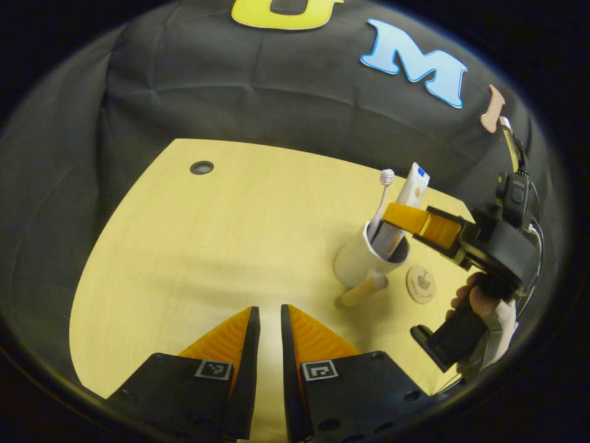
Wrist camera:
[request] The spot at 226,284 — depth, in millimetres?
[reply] 291 millimetres
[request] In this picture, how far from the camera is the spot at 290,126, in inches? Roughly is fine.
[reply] 23 inches
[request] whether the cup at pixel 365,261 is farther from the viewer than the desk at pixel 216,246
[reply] Nope
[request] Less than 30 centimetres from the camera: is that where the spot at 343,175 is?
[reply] Nope
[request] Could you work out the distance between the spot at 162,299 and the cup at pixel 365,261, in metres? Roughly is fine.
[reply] 0.33 metres
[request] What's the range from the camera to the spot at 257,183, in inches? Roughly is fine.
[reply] 18 inches
